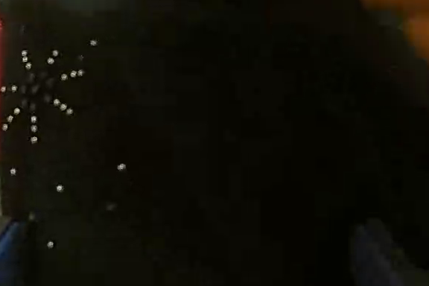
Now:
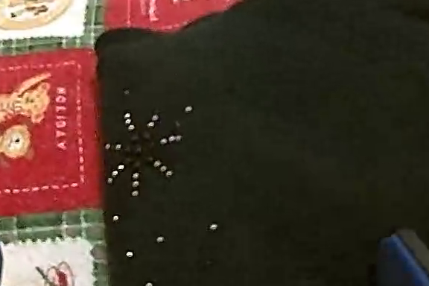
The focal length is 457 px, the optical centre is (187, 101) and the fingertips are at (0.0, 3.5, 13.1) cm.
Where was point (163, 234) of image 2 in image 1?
[61, 178]
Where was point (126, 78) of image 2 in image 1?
[28, 17]
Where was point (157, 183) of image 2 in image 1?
[57, 126]
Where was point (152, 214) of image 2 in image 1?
[52, 162]
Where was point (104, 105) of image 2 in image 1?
[5, 46]
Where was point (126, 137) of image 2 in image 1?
[24, 77]
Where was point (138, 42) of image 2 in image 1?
out of view
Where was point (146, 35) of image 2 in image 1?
out of view
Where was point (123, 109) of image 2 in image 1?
[20, 47]
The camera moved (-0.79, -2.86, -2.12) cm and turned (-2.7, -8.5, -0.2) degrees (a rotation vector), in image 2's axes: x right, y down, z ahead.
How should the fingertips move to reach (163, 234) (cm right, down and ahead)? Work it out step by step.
Same point in image 1: (61, 178)
Lens distortion: small
Corrected for the turn = (61, 178) rotated by (2.7, 8.5, 0.2) degrees = (132, 154)
Disparity in y = 154 - 234 = -80 px
Pixels from centre = 154 - 101 = 53 px
Depth = (focal length * move down - pixels from centre * move ahead) / disparity = (457 * (-2.86) - 53 * (-2.12)) / (-80) = (-1307.02 - (-112.36)) / (-80) = -1194.66 / (-80) = 14.9 cm
Right of the camera = (x - centre x) * depth / focal length = (163 - 187) * 14.9 / 457 = -0.8 cm
Down from the camera = (y - centre y) * depth / focal length = (234 - 101) * 14.9 / 457 = 4.3 cm
Offset = (right, down, depth) - fingertips = (-0.8, 4.3, 14.9) - (0.0, 3.5, 13.1) = (-0.8, 0.8, 1.8) cm
If I closed now, would that point be between the fingertips? no
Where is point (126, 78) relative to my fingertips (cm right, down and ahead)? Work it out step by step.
Same point in image 1: (28, 17)
Lens distortion: noticeable, but triangulation still works here
Corrected for the turn = (28, 17) rotated by (2.7, 8.5, 0.2) degrees = (100, -2)
Disparity in y = -2 - 78 = -80 px
Pixels from centre = -2 - 101 = -103 px
Depth = (focal length * move down - pixels from centre * move ahead) / disparity = (457 * (-2.86) - (-103) * (-2.12)) / (-80) = (-1307.02 - 218.36) / (-80) = -1525.38 / (-80) = 19.1 cm
Right of the camera = (x - centre x) * depth / focal length = (126 - 187) * 19.1 / 457 = -2.5 cm
Down from the camera = (y - centre y) * depth / focal length = (78 - 101) * 19.1 / 457 = -1.0 cm
Offset = (right, down, depth) - fingertips = (-2.5, -1.0, 19.1) - (0.0, 3.5, 13.1) = (-2.5, -4.5, 6.0) cm
If I closed now, would that point be between the fingertips? no
